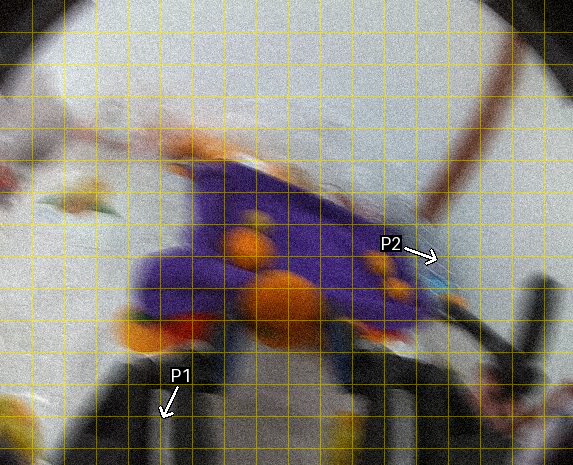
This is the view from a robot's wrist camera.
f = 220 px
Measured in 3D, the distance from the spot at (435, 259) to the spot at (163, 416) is 61.5 centimetres.
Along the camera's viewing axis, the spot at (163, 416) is 8.5 centimetres out.
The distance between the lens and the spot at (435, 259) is 47.7 centimetres.
